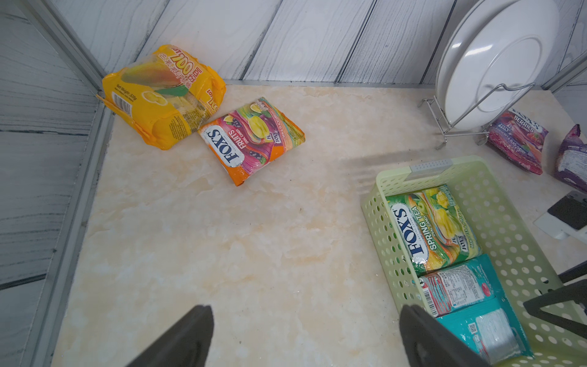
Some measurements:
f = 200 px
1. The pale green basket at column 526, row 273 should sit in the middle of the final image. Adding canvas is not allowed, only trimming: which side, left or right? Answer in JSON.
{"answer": "left"}
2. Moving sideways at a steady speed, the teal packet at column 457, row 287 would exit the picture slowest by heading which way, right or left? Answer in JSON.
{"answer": "left"}
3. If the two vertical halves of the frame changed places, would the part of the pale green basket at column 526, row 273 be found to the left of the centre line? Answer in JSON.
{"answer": "yes"}
